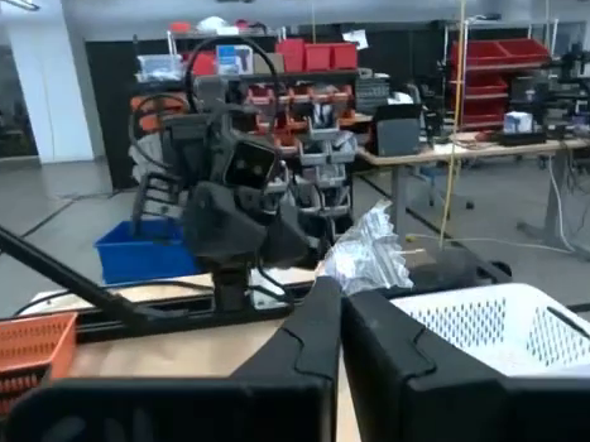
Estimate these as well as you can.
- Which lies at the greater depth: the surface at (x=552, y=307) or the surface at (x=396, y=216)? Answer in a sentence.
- The surface at (x=396, y=216) is further.
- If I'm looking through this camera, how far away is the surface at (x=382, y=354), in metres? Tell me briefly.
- Estimated at 0.07 meters.
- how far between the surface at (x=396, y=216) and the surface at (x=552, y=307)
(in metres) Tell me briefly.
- 2.24 meters
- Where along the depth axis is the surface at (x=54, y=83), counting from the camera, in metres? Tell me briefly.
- Somewhere near 4.80 meters.
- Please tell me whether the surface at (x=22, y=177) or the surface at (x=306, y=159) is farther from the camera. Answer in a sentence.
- The farther one is the surface at (x=22, y=177).
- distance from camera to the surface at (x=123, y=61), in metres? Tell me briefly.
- About 4.27 meters from the camera.
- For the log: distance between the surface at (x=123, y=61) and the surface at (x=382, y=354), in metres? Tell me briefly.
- Around 4.89 meters.
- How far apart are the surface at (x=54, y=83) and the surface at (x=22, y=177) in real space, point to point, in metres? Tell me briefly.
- Roughly 1.30 meters in a straight line.
